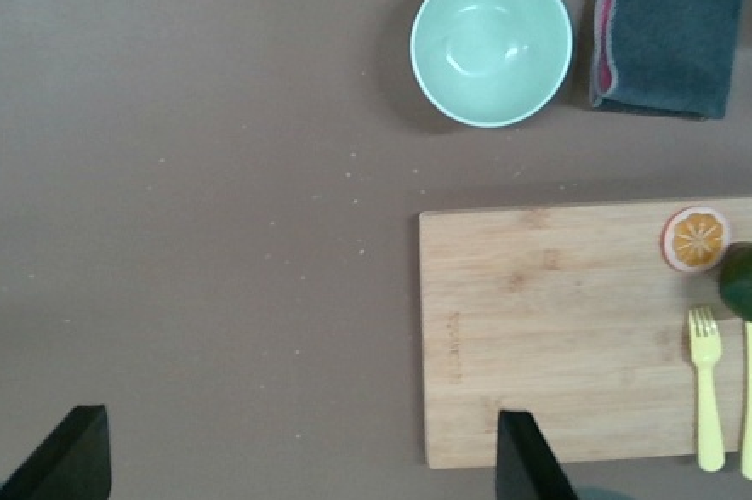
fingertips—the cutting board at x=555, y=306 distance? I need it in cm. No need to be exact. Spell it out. Forty-four centimetres.
